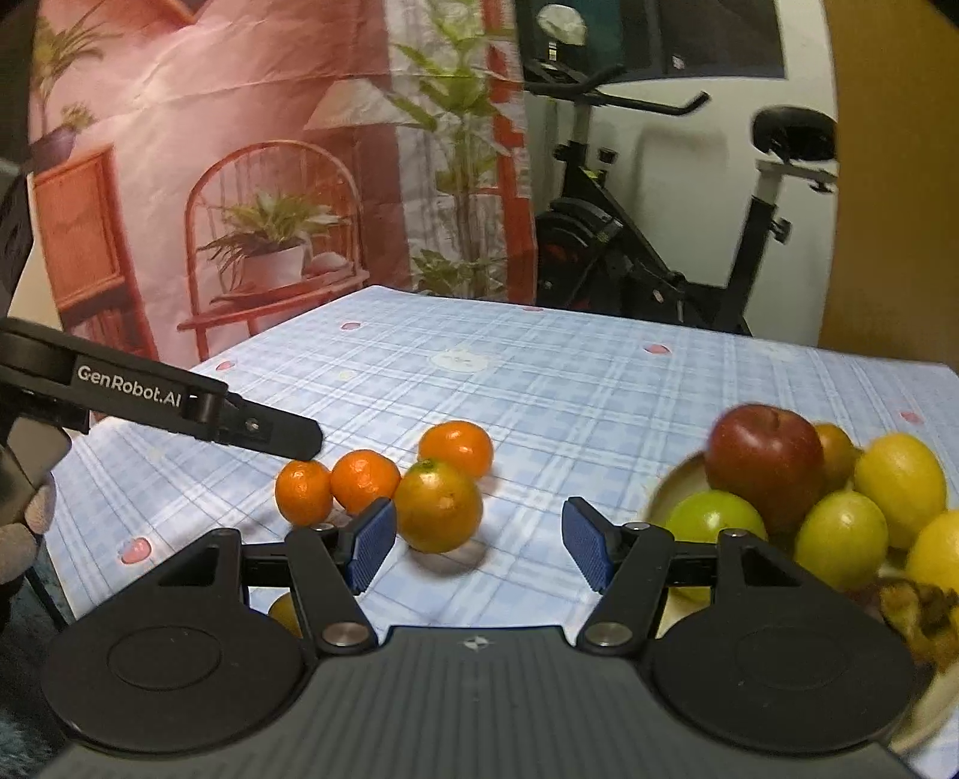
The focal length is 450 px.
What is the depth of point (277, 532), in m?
0.227
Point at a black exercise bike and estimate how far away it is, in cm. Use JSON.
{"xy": [597, 260], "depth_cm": 118.2}
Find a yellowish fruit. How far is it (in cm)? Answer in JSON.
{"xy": [437, 501], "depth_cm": 19.2}
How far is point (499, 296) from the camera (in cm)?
125.1
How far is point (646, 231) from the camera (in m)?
1.345
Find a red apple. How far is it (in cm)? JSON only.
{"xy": [764, 453], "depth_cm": 16.4}
